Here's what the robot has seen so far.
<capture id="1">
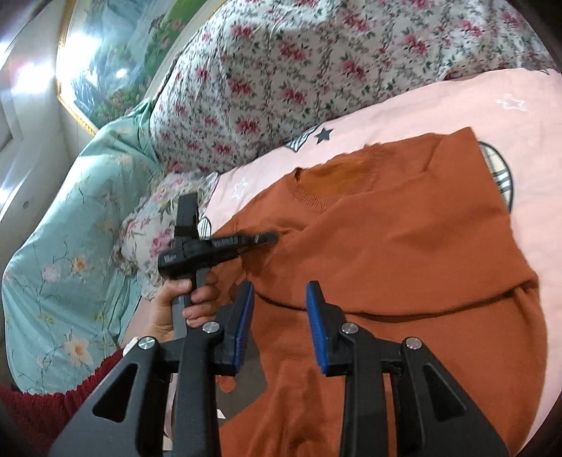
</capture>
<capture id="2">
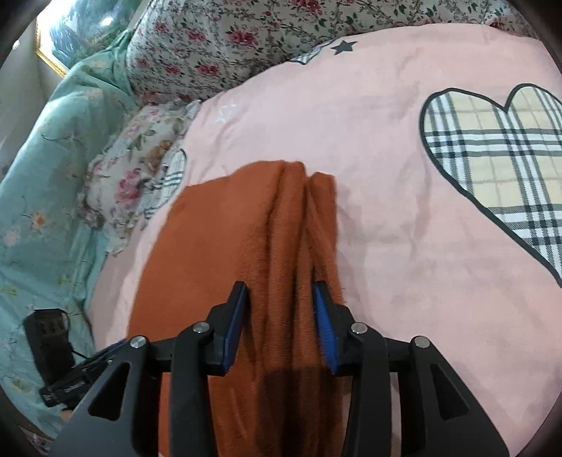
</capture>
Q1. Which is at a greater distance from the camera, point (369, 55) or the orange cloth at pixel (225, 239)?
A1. point (369, 55)

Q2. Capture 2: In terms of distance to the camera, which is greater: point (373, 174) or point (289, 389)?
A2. point (373, 174)

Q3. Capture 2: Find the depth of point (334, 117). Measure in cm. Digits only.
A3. 19.6

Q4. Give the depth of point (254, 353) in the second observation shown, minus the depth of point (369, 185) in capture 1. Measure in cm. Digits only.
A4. -17.5

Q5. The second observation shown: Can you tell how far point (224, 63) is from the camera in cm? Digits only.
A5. 33.9

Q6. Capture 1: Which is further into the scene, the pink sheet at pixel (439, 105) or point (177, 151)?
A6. point (177, 151)

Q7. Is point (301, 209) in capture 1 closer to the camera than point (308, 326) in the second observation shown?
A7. no

